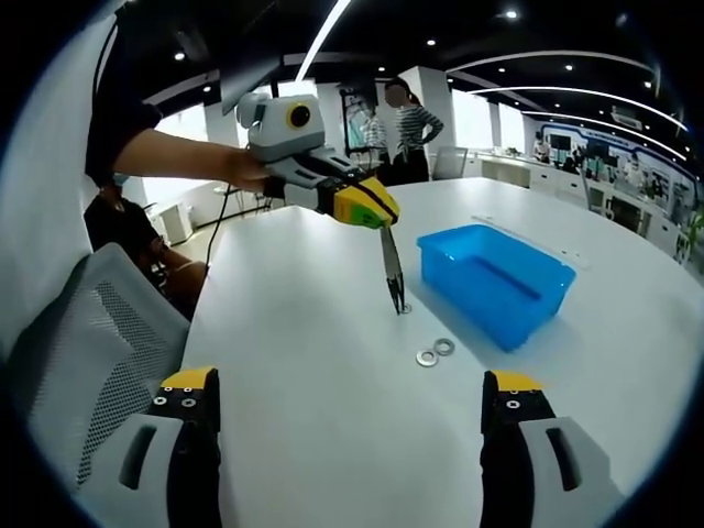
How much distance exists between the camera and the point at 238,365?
0.191 m

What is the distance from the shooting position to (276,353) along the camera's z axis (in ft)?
0.671

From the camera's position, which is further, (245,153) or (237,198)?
(237,198)

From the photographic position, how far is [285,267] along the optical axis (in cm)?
35.9

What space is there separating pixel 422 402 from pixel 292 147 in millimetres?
252

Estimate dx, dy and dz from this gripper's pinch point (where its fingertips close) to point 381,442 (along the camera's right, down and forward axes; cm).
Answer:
(1.4, 5.4, -0.4)

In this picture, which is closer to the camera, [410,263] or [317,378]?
[317,378]

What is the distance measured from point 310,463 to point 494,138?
6279mm

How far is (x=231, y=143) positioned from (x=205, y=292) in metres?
4.330

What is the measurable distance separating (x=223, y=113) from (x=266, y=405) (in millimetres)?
1279

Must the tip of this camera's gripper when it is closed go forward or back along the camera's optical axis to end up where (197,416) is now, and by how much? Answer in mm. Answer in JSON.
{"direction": "back", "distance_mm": 66}

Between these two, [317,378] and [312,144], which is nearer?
[317,378]

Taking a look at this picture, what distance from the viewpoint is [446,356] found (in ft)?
0.588

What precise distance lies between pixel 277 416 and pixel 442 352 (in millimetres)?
147

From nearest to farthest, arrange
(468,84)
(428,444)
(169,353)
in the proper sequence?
(428,444) < (169,353) < (468,84)

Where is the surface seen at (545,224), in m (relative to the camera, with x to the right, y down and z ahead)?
(0.453, -0.104, 0.404)

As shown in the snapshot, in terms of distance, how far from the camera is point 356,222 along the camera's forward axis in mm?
187

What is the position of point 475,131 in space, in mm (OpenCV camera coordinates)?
(2737, -3073, 4007)

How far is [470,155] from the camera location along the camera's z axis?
261.8 cm

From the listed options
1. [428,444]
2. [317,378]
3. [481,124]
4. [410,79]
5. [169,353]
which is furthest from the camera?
[481,124]

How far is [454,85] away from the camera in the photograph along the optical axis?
3.476 m

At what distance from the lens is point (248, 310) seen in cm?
26.8

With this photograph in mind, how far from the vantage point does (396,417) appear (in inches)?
5.44

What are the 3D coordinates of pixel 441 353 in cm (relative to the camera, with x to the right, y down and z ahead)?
(7.7, 7.4, 18.3)

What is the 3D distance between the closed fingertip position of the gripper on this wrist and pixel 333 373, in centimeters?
6.4

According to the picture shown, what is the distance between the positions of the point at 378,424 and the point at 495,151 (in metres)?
5.608

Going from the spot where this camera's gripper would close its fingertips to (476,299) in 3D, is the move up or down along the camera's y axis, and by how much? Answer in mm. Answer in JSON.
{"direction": "up", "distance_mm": 32}
